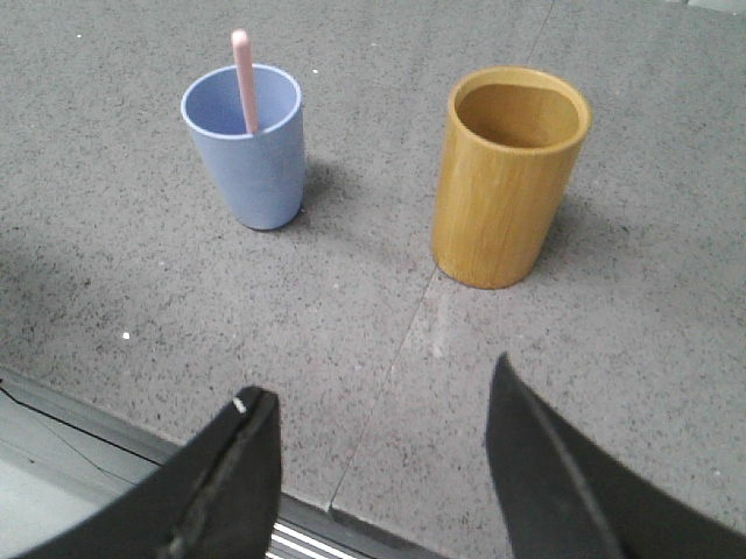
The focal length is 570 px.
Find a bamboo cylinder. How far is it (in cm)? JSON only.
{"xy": [519, 121], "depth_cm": 37.8}
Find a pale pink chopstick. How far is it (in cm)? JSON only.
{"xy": [239, 40], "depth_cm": 25.8}
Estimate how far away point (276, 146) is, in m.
0.38
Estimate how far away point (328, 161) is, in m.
0.50
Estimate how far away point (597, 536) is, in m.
0.06
